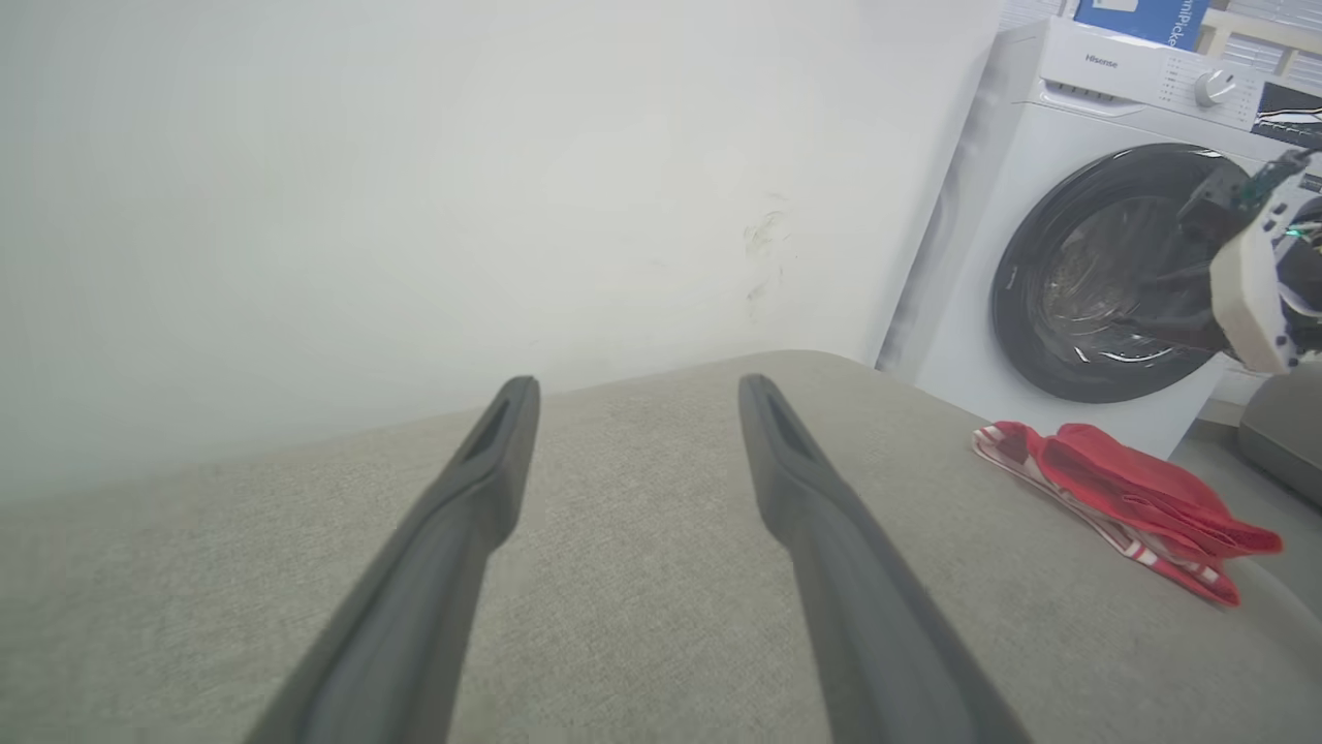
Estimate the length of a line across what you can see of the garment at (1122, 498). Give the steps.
True span ≈ 6.7 cm
Endpoints: (1099, 534), (1151, 456)
Apparent span = √((1151 − 1099)² + (534 − 456)²) = 94 px
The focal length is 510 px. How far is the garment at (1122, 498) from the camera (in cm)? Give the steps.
Distance from the camera = focal length × true span / apparent span = 510 × 6.7 / 94 = 36.4 cm
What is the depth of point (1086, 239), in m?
0.906
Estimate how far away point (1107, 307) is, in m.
0.943
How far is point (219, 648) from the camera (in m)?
0.178
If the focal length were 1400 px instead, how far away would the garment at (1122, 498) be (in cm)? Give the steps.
Distance from the camera = focal length × true span / apparent span = 1400 × 6.7 / 94 = 99.8 cm
